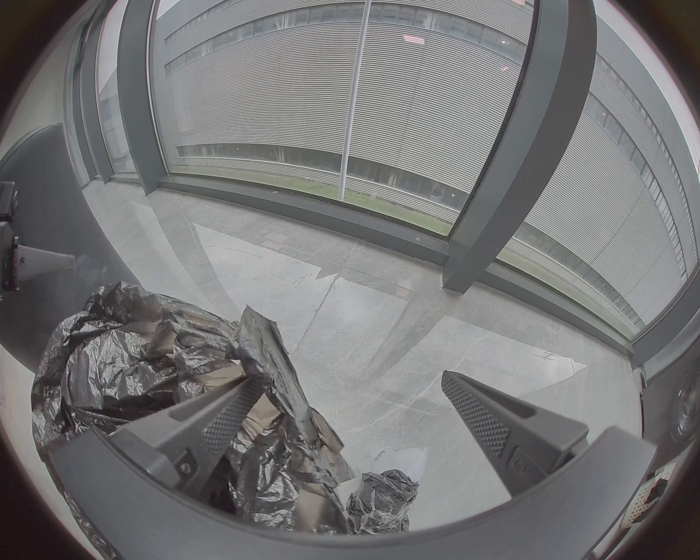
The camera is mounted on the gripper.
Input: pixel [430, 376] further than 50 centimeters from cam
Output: Nope
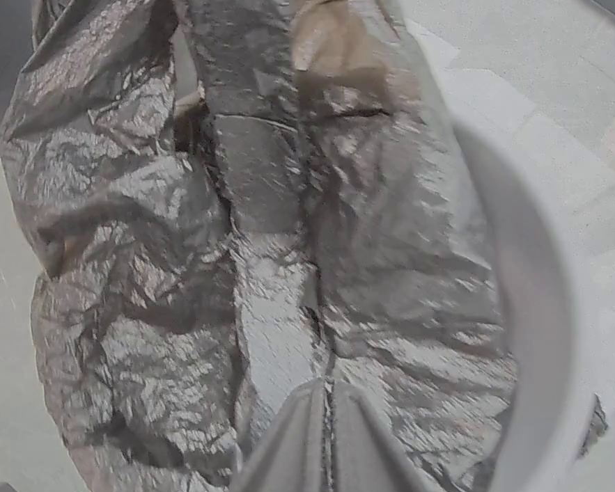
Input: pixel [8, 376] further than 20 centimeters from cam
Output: Yep
